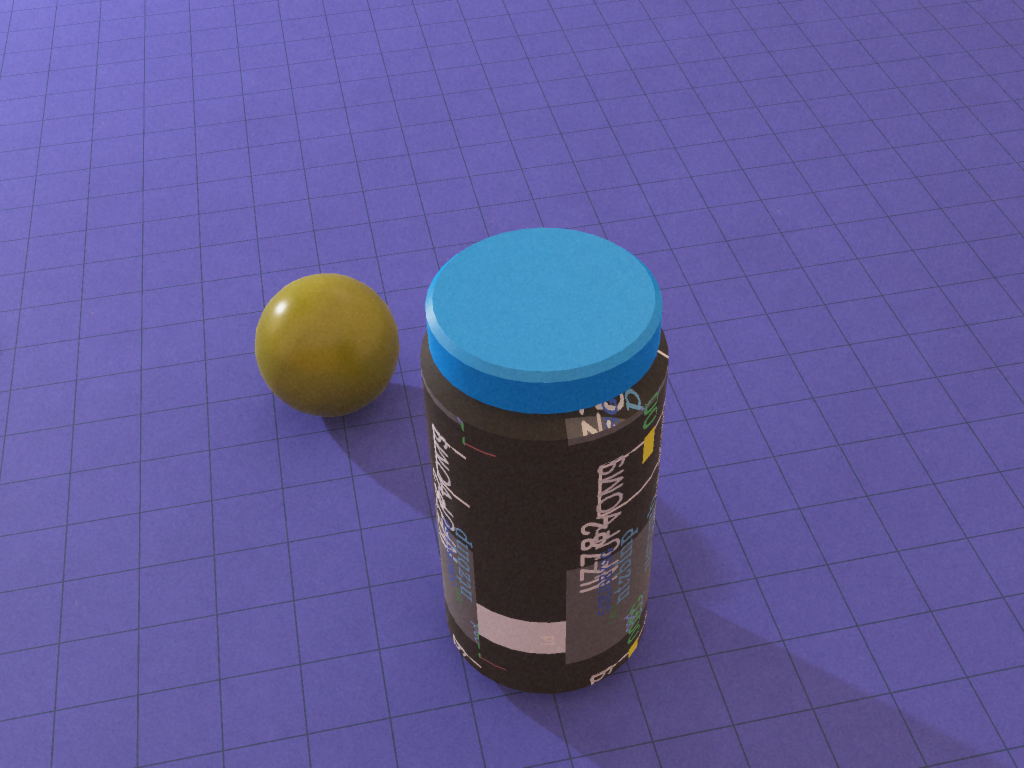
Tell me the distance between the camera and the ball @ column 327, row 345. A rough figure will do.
approximately 46 centimeters
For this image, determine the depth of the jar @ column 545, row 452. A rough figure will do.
approximately 32 centimeters
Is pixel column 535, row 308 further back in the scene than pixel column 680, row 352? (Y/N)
N
